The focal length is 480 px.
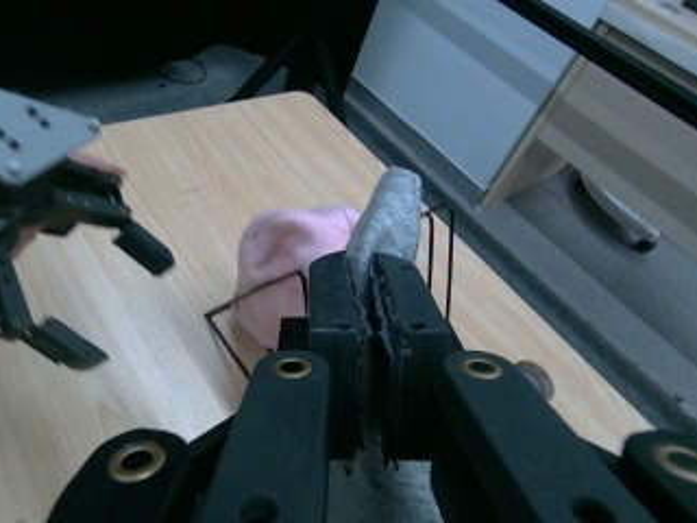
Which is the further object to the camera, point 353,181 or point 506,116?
point 506,116

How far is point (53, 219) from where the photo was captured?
260 millimetres

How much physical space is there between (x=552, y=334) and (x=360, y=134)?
140.5cm

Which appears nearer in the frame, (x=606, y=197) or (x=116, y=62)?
(x=116, y=62)

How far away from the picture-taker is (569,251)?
1.697 m

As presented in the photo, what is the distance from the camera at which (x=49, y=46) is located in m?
1.334

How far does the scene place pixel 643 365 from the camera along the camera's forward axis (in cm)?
144.3

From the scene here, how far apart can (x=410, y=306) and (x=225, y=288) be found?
16.58 inches

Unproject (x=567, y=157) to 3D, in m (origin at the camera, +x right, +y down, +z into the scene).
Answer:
(0.655, -0.311, 1.458)

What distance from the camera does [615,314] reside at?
5.090 ft

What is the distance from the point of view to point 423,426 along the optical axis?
0.267ft

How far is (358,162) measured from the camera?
2.254ft

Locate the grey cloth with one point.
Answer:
(388, 223)

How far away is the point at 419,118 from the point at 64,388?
161.6cm

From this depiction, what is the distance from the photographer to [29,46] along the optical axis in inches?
51.02

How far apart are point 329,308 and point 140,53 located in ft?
5.845

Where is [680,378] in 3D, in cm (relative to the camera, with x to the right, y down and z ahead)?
(97.9, 34.4, 145.2)

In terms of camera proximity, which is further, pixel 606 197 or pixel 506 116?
pixel 606 197
